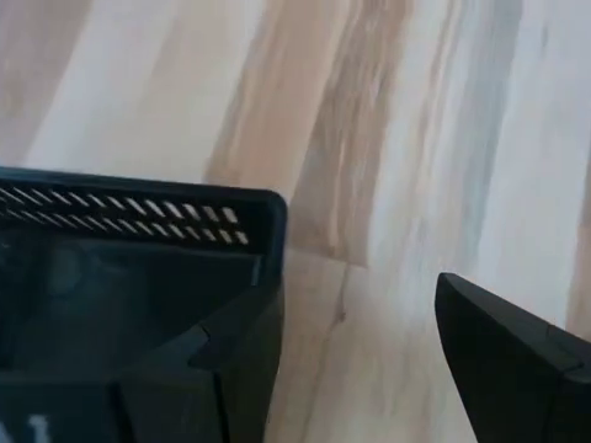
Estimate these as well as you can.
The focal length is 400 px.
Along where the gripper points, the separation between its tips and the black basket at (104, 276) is 64 mm.
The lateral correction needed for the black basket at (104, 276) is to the left.
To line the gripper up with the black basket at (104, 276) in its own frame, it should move 109 mm left and 30 mm down.
